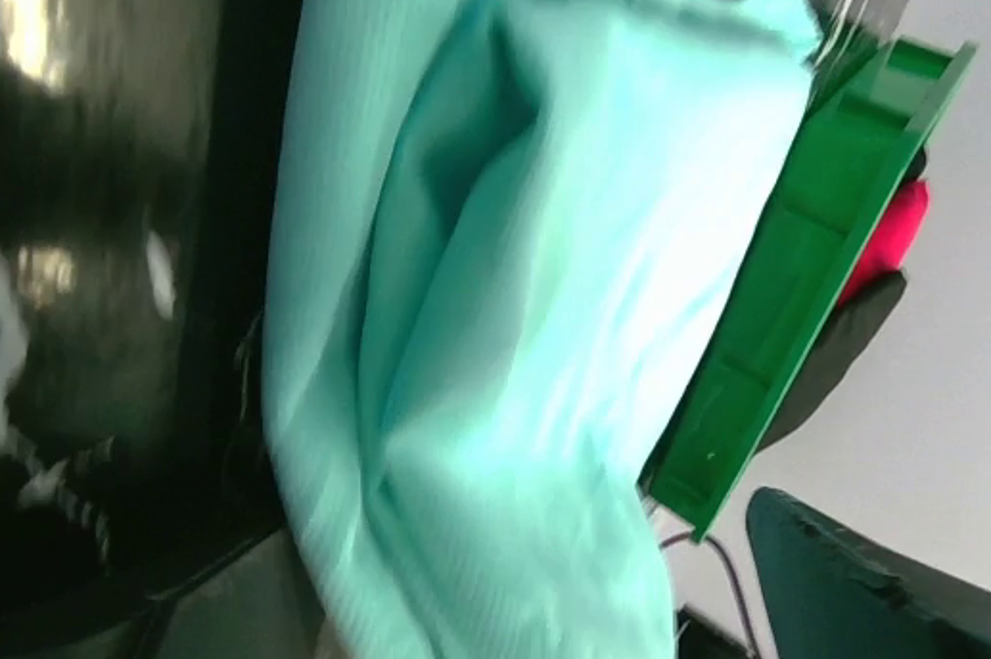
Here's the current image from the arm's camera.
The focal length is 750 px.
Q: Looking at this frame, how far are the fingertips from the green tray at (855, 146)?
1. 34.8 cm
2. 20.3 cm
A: 1.
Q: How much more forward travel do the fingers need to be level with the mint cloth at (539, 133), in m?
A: 0.018 m.
